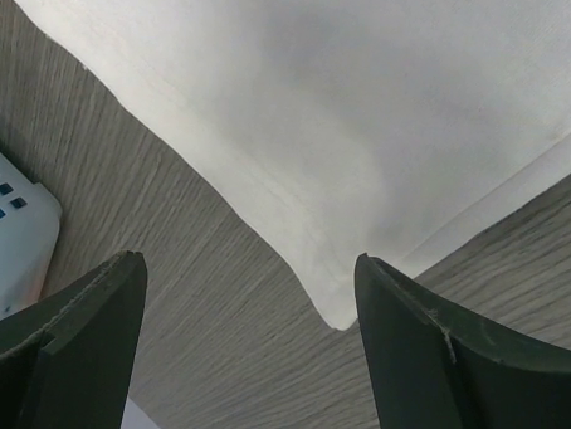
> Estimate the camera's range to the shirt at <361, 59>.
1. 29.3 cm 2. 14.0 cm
2
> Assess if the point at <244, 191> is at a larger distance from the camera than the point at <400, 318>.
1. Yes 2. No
1
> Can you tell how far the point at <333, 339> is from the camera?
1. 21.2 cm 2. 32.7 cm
1
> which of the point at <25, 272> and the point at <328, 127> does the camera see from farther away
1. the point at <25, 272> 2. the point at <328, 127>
1
